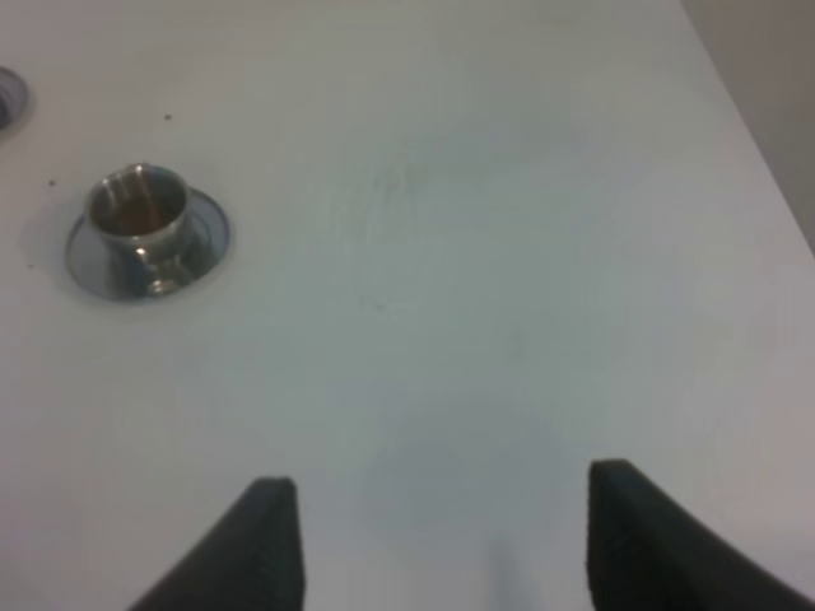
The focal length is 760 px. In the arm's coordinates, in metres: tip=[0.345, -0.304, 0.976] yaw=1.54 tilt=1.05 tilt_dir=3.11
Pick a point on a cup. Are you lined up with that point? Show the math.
Cup: at (136, 217)
Where the gripper would land if lowered straight down: below the picture
Gap right in the picture ≈ -0.159 m
Gap up in the picture ≈ 0.267 m
Picture right, in the arm's axes = (cos(yaw), sin(yaw)) = (cos(1.54), sin(1.54)) = (0.031, 1.000)
Picture up, in the arm's axes = (-sin(yaw), cos(yaw)) = (-1.000, 0.031)
Move = gap right × picture right + gap up × picture up = -0.159 × (0.031, 1.000) + 0.267 × (-1.000, 0.031) = (-0.272, -0.151) m
Goal = tip + move = (0.345, -0.304) + (-0.272, -0.151) = (0.073, -0.455) m
Distance to move = √((-0.272)² + (-0.151)²) = 0.311 m
Lined up (within 0.02 m)? 0.311 ≥ 0.02, so no
